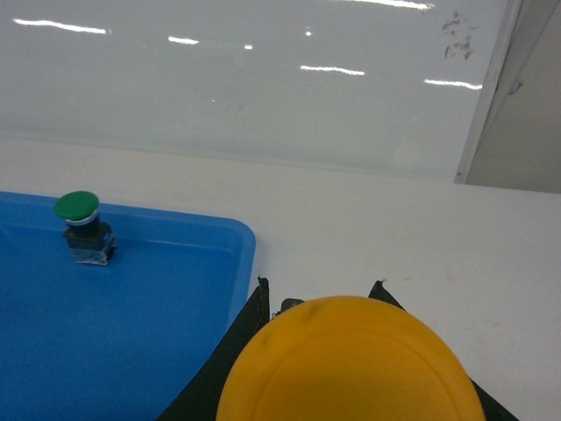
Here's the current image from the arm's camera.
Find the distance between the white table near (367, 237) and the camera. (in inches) 17.6 inches.
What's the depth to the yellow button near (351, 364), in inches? 2.5 inches.
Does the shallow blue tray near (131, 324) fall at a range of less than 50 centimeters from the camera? Yep.
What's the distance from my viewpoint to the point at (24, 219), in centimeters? 38.4 centimeters.
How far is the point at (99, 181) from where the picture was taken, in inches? 18.5 inches.
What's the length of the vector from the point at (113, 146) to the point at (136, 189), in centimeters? 13.9 centimeters.
